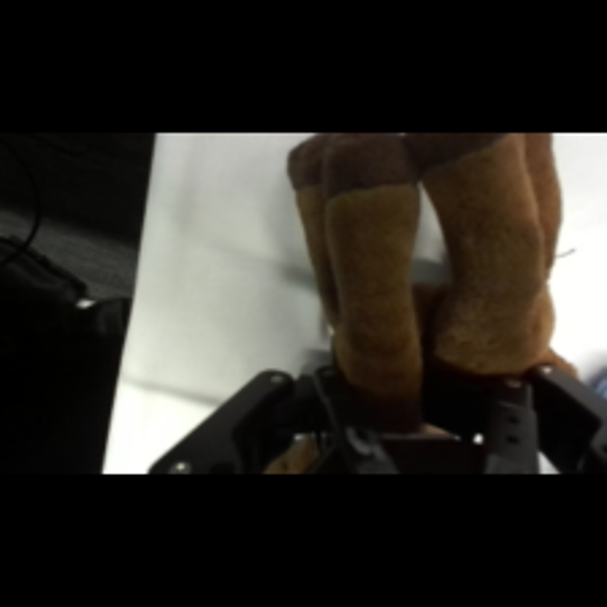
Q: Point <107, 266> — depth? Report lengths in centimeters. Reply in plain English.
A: Point <107, 266> sits 97.8 cm from the camera.
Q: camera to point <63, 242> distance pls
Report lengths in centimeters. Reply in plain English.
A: Point <63, 242> sits 95.9 cm from the camera.
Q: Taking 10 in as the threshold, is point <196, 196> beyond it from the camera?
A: no
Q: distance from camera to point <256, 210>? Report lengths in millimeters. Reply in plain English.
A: From the lens, point <256, 210> is about 143 mm away.
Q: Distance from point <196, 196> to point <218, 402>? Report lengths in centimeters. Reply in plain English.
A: A straight line from point <218, 402> to point <196, 196> would be 10.2 cm long.
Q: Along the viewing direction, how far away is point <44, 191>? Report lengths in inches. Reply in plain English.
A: The distance from the camera to point <44, 191> is 36.3 in.
